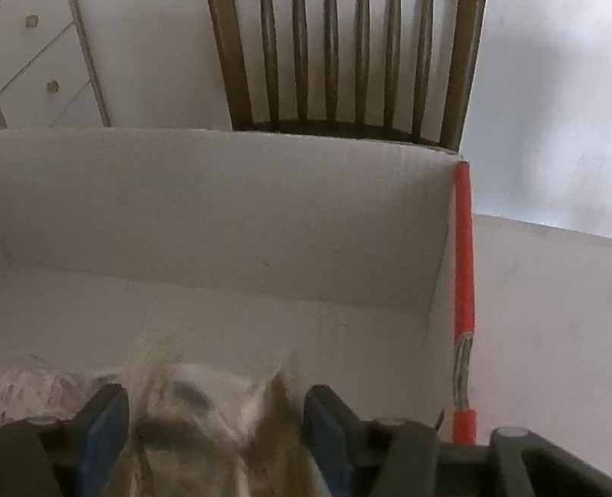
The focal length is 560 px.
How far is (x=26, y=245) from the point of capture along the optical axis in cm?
32.0

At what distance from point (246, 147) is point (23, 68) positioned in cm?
74.3

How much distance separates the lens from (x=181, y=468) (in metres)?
0.113

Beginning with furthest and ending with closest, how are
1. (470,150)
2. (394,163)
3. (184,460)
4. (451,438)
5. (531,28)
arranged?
(470,150), (531,28), (394,163), (451,438), (184,460)

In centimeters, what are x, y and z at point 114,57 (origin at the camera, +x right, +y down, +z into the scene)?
(-36.7, -38.0, 102.0)

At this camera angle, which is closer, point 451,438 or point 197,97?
point 451,438

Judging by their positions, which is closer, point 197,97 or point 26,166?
point 26,166

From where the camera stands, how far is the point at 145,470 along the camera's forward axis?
4.47 inches

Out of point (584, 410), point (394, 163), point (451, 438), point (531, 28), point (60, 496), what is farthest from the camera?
point (531, 28)

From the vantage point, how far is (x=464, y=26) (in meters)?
0.799

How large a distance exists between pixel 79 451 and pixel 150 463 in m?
0.030

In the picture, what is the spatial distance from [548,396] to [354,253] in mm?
129

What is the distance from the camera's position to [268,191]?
0.863ft

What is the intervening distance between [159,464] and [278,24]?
90.3cm

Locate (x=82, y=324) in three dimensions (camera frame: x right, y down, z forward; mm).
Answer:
(-129, 44, 305)

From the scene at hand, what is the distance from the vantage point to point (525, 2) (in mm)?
827

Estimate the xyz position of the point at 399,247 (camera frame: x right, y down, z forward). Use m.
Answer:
(0.046, -0.001, 0.274)

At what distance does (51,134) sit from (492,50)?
83.9 cm

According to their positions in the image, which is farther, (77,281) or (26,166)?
(77,281)

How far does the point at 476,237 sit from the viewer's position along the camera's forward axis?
0.352 metres

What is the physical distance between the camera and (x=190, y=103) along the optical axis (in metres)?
1.081

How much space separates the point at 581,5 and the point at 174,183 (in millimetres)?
845

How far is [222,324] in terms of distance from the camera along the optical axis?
30.5cm
